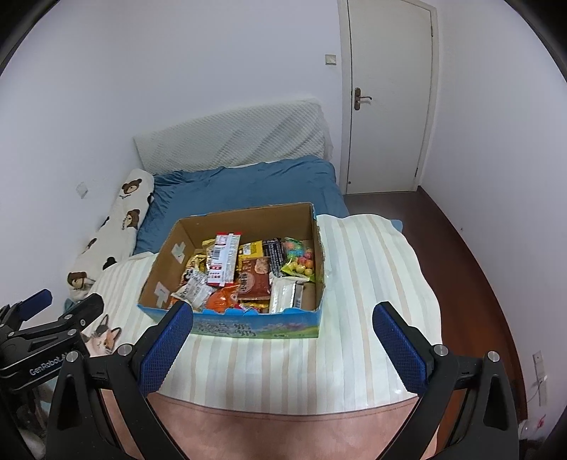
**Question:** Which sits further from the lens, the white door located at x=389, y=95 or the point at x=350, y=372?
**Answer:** The white door located at x=389, y=95

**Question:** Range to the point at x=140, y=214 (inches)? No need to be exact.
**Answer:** 47 inches

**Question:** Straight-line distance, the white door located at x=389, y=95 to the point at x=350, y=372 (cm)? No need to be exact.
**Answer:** 191 centimeters

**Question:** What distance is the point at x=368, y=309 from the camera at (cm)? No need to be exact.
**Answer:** 37 centimeters

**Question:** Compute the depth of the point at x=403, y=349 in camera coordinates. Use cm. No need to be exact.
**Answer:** 7 centimeters

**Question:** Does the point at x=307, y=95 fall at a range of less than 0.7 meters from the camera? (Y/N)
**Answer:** N

